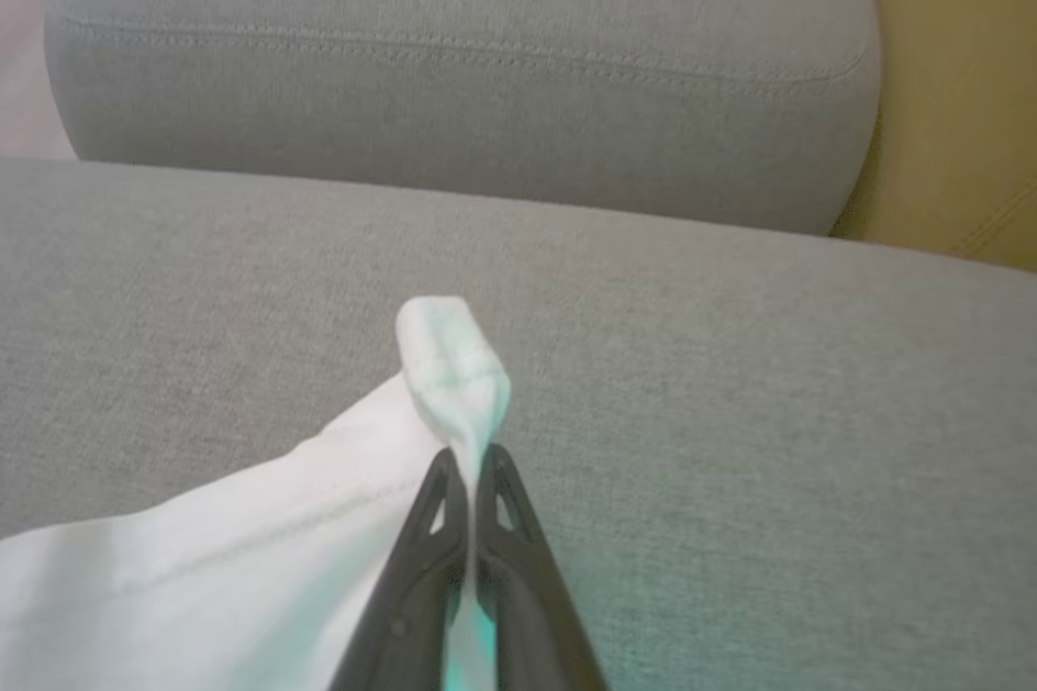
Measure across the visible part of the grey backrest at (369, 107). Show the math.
Actual size: about 53.1 cm
Edge pixels: (58, 107), (877, 107)
Size in the image = 877 - 58 = 819 px
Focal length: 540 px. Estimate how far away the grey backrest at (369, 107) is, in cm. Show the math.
Depth = focal length * actual size / size in the image = 540 * 53.1 / 819 = 35.0 cm
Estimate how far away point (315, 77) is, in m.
0.328
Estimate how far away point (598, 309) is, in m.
0.176
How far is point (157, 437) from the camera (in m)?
0.155
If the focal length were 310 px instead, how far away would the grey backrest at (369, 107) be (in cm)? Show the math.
Depth = focal length * actual size / size in the image = 310 * 53.1 / 819 = 20.1 cm
